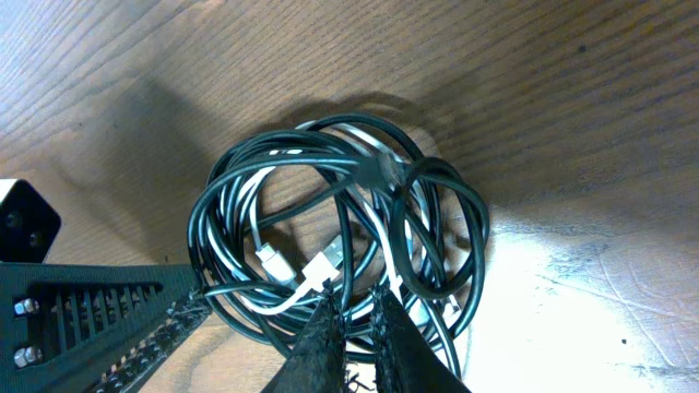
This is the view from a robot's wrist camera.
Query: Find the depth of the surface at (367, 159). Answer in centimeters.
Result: About 14.0 centimeters from the camera.
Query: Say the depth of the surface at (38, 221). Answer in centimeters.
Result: Its depth is about 19.4 centimeters.
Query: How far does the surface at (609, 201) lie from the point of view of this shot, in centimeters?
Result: Around 12.4 centimeters.
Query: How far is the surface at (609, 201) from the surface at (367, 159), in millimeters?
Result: About 88 millimeters, straight-line.
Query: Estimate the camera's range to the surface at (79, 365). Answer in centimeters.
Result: The camera is 12.7 centimeters from the surface at (79, 365).
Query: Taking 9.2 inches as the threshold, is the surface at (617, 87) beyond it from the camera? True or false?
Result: false
